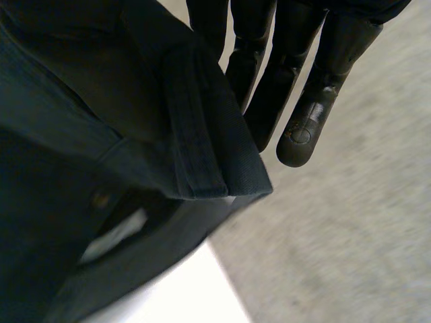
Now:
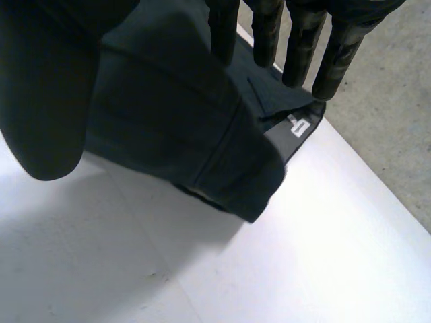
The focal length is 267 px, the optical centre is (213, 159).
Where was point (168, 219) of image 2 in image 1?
out of view
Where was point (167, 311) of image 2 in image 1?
out of view
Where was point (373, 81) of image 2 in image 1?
[256, 229]
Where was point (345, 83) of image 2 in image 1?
[234, 224]
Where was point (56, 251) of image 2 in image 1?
out of view
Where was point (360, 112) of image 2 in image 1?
[243, 254]
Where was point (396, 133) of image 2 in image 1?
[269, 281]
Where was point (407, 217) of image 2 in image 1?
out of view
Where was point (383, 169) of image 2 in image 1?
[256, 314]
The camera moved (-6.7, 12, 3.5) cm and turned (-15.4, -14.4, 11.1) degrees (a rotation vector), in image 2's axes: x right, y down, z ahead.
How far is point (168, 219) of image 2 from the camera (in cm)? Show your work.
Same point in image 1: out of view, so can't triangulate
Estimated depth ≈ 16.3 cm
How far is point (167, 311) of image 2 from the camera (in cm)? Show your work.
Same point in image 1: out of view, so can't triangulate
Estimated depth ≈ 13.1 cm
